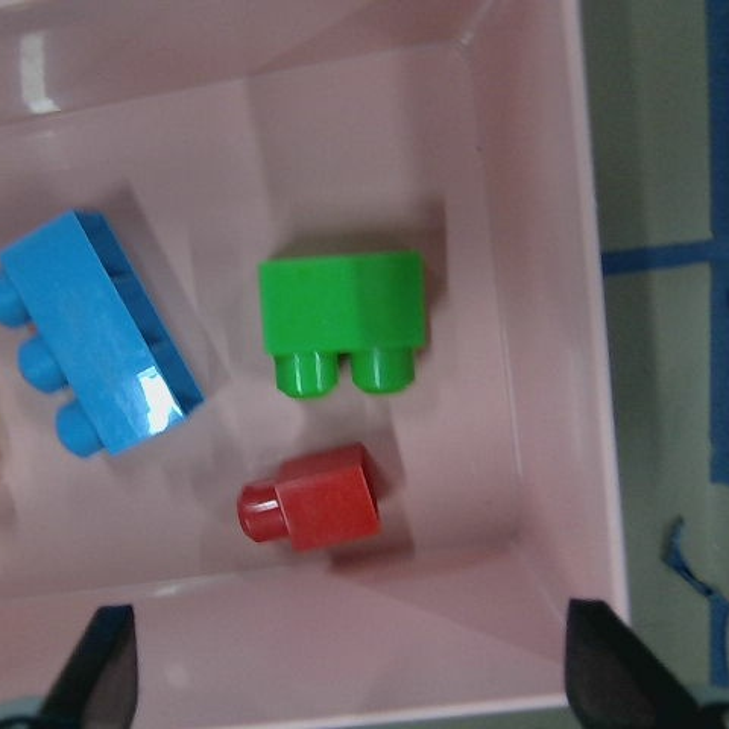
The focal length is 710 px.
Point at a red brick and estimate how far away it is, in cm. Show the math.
Pixel: (312, 500)
Endpoints: (238, 521), (374, 488)
Span in the image = sqrt((374 - 238)**2 + (521 - 488)**2) = 140 px
Real span ~ 6.0 cm
Depth = focal length * real span / span in the image = 710 * 6.0 / 140 = 30.4 cm
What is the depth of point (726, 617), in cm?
32.0
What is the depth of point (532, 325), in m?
0.261
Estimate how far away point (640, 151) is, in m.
0.285
